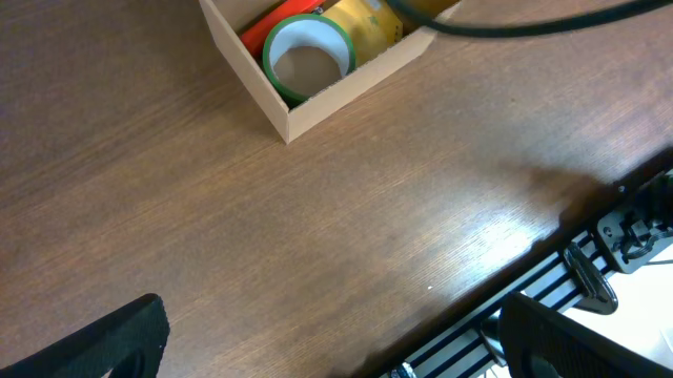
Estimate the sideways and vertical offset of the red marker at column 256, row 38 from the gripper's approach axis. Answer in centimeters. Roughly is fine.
left: 8 cm / up: 6 cm
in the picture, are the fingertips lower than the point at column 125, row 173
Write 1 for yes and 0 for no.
1
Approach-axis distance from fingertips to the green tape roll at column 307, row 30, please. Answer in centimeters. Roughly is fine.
32 cm
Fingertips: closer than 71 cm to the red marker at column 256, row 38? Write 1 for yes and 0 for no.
1
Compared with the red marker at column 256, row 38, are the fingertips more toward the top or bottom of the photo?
bottom
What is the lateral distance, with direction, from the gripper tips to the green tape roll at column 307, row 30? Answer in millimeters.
left: 31 mm
